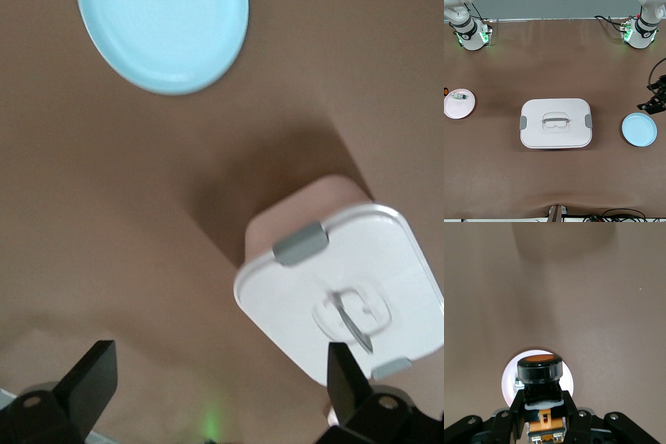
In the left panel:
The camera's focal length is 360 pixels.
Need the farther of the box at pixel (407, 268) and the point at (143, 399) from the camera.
The farther one is the point at (143, 399).
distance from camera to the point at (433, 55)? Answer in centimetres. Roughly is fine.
Close to 45 cm.
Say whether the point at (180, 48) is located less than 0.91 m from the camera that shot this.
Yes
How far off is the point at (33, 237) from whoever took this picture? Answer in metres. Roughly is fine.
Its depth is about 0.59 m.
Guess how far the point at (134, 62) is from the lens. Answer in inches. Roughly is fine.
17 in.
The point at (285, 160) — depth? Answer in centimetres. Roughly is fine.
The point at (285, 160) sits about 53 cm away.
